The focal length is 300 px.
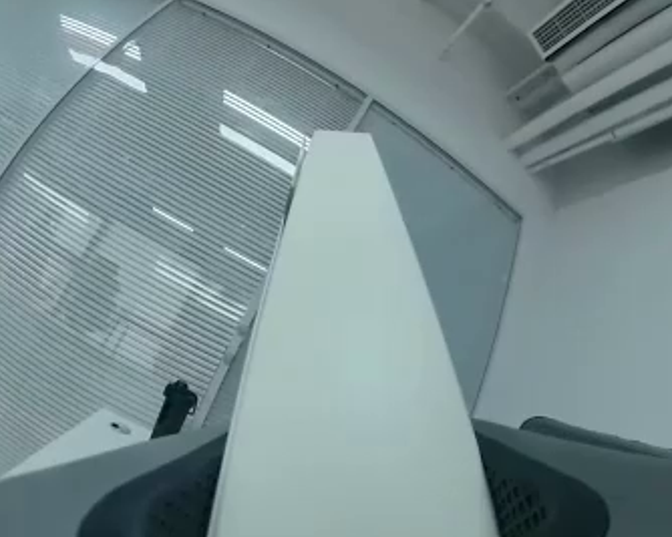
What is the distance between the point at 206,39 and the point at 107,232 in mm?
1031

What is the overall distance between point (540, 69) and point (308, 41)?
161.8 centimetres

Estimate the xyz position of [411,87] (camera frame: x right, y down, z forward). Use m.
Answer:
(0.422, -1.037, 1.560)

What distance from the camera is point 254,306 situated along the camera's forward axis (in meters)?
1.06

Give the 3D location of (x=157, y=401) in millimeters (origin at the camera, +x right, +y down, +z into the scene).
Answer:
(-597, 440, 888)

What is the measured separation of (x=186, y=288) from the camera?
3.273ft

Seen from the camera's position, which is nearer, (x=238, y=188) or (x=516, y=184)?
(x=238, y=188)

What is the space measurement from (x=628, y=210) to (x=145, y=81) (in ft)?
7.91

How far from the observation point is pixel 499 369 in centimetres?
137.2

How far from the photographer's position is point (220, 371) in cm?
96.5

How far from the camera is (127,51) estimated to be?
1.06 metres

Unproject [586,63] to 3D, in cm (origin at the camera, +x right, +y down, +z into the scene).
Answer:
(142.6, -120.0, 124.0)

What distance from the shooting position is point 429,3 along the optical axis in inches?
73.17

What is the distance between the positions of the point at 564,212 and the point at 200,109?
208.9cm

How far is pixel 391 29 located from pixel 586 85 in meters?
1.24

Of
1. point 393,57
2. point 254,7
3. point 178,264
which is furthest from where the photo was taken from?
point 393,57

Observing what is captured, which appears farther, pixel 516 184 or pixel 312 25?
pixel 516 184

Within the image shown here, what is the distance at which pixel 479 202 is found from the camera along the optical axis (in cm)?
157.7

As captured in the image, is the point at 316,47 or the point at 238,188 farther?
the point at 316,47

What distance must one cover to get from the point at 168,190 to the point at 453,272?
1288 mm

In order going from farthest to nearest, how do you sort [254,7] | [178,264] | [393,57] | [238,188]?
[393,57], [254,7], [238,188], [178,264]

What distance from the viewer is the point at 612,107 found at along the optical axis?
124.0cm

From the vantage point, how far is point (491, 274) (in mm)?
1507
